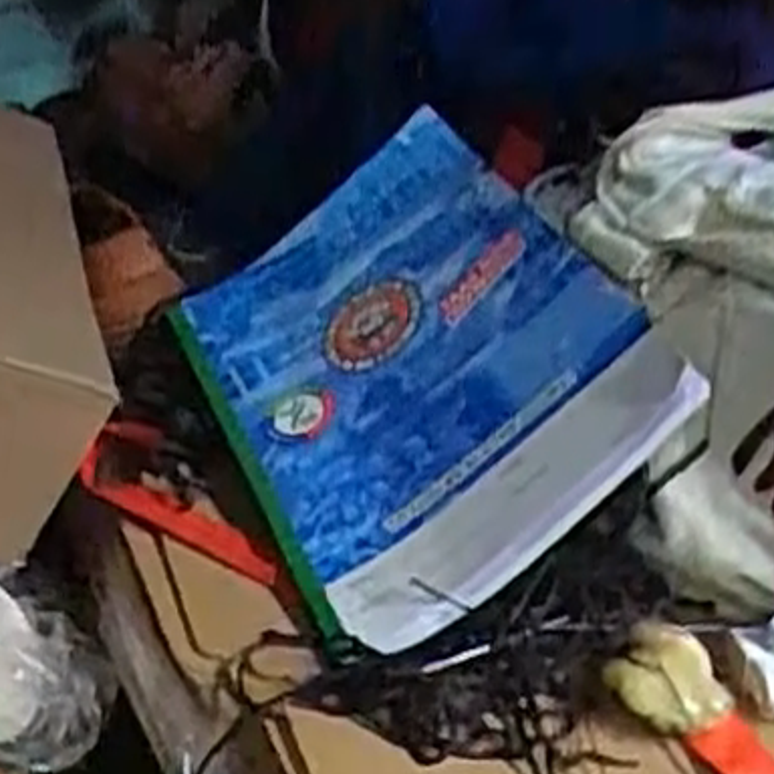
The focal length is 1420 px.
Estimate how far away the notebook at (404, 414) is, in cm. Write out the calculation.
Opposite edges: (290, 569), (630, 293)
Real span ≈ 18.2 cm
Apparent span = √((630 − 290)² + (569 − 293)²) = 438 px
Depth = focal length × real span / apparent span = 1420 × 18.2 / 438 = 59.0 cm
